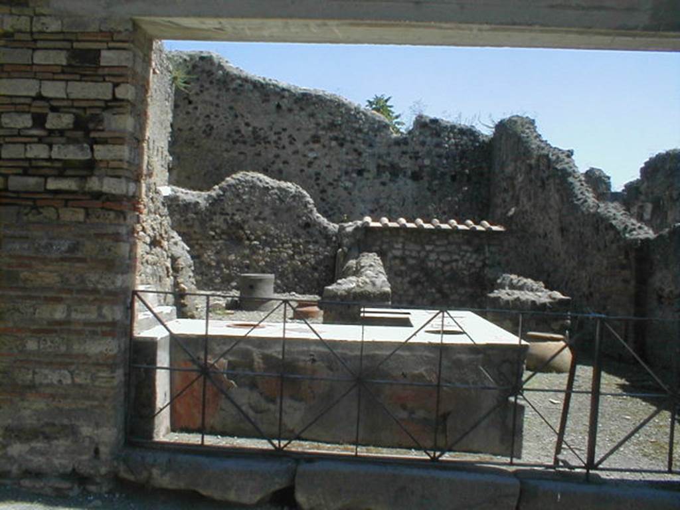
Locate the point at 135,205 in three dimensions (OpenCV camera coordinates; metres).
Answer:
(-1.43, -0.34, 4.68)

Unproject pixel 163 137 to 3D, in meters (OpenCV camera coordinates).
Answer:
(-4.26, -2.83, 16.19)

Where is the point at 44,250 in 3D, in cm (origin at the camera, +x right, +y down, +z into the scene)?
(-198, -3, 450)

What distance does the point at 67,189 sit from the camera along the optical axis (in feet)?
14.7

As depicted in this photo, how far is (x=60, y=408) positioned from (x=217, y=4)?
2.88 metres

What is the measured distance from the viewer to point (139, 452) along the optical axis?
4.57 metres

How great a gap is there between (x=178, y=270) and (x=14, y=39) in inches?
236

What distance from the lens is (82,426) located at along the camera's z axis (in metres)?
4.49

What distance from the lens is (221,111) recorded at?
59.8ft

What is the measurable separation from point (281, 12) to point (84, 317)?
2.41 meters

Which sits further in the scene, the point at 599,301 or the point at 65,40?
the point at 599,301

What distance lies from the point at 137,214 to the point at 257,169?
1375cm

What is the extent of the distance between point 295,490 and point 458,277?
32.9ft

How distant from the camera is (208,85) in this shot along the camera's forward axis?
18188 millimetres

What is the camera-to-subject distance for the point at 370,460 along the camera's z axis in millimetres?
4547

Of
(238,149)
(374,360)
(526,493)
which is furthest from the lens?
(238,149)

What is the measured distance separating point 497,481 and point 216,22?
3.57m

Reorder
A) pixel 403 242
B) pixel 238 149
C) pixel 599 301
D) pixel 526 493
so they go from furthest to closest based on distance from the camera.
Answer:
pixel 238 149 → pixel 403 242 → pixel 599 301 → pixel 526 493

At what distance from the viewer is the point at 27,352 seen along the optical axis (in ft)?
14.8

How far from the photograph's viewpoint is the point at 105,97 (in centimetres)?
448

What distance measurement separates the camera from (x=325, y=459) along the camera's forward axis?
181 inches

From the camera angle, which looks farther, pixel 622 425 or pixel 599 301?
pixel 599 301

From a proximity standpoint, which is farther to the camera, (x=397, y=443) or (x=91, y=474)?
(x=397, y=443)
